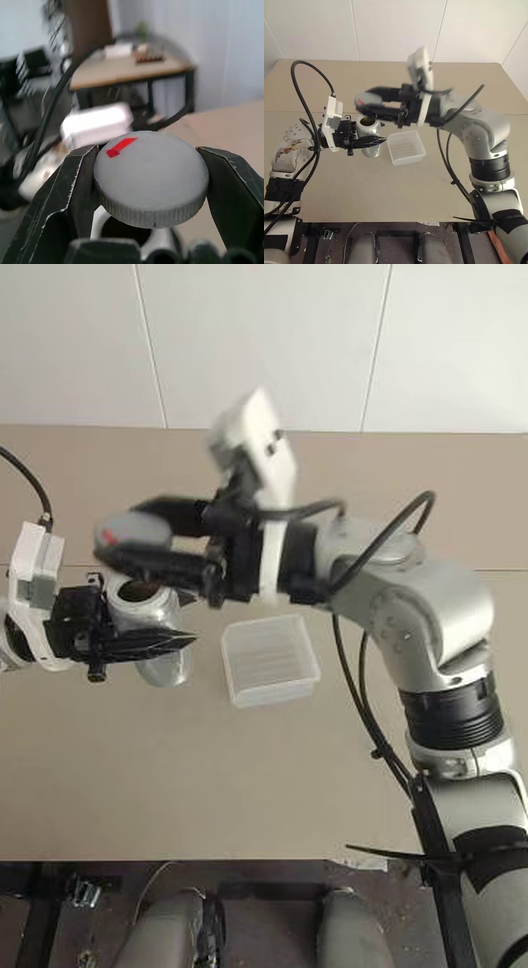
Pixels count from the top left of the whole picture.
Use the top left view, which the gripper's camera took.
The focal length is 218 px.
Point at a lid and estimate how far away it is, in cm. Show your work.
Position in the image: (151, 177)
Opposite edges: (94, 179), (208, 179)
Size in the image = 208 - 94 = 114 px
Real size: about 4.5 cm
Depth = focal length * real size / size in the image = 218 * 4.5 / 114 = 8.6 cm
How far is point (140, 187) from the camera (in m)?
0.082
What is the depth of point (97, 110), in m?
0.146
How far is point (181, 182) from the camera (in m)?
0.083
